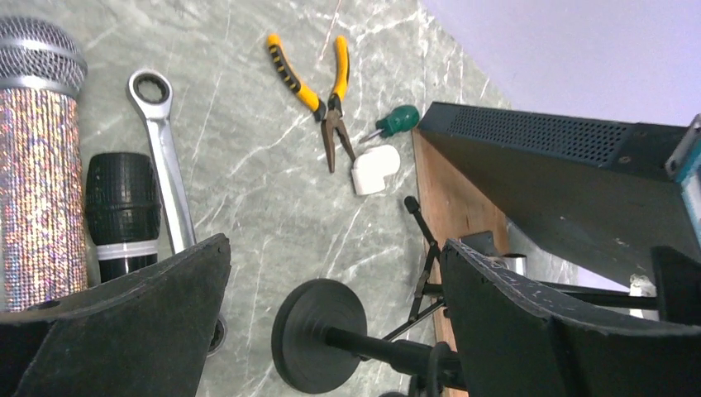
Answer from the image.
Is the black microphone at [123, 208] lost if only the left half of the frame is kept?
No

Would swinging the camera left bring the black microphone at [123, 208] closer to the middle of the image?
Yes

